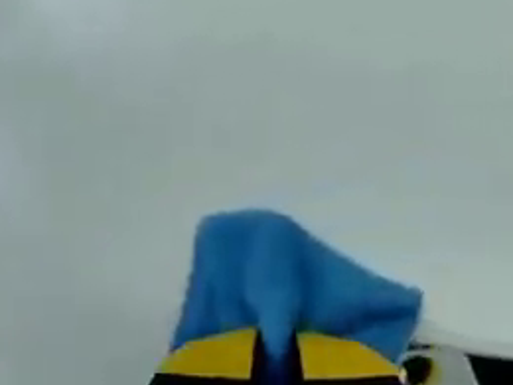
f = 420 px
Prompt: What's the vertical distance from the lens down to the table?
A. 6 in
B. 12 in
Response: A

